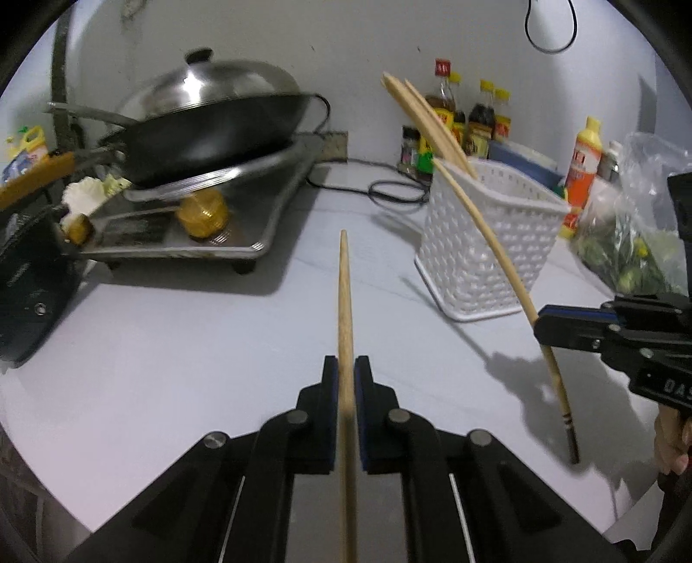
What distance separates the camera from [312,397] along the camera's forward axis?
0.094 metres

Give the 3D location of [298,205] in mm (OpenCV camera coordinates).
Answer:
(-67, -136, 382)

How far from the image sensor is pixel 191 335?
0.200m

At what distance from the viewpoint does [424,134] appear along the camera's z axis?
0.185m

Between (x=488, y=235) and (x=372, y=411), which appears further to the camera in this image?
(x=488, y=235)

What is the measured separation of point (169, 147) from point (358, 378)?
271 millimetres

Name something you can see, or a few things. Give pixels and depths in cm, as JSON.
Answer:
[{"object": "white basket", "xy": [466, 258], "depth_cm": 18.1}, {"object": "black wok", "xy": [208, 130], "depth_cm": 20.0}, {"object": "single chopstick", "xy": [345, 303], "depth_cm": 15.9}]

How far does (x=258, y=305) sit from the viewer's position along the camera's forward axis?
0.228 meters

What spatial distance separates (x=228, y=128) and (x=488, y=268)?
0.272 m

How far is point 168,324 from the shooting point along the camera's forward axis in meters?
0.208

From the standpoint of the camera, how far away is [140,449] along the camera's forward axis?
121mm

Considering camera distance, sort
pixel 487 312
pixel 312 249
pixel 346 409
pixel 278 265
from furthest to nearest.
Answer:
pixel 312 249
pixel 278 265
pixel 487 312
pixel 346 409

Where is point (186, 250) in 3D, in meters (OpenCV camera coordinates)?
(-0.126, -0.036, 0.186)

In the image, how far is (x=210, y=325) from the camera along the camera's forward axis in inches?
8.25

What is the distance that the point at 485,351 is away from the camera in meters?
0.192

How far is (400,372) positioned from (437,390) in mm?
30

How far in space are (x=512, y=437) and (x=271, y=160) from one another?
356mm

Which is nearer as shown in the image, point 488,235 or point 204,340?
point 488,235
